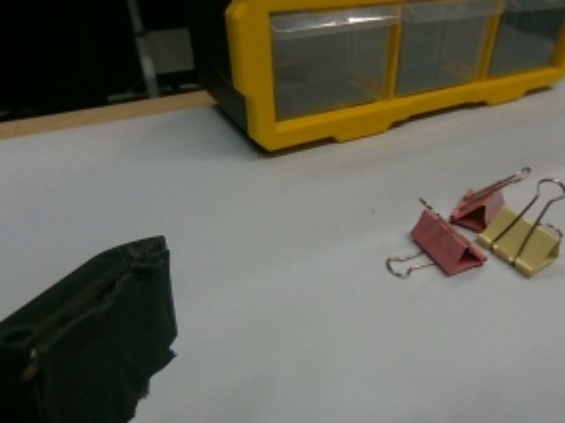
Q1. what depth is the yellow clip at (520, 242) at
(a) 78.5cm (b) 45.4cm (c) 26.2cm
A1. c

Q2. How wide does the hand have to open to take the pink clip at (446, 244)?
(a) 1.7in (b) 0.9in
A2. b

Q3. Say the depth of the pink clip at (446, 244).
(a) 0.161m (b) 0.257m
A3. b

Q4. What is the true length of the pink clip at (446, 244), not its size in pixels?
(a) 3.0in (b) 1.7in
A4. b

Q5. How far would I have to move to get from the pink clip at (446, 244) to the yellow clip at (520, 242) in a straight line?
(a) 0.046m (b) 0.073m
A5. a

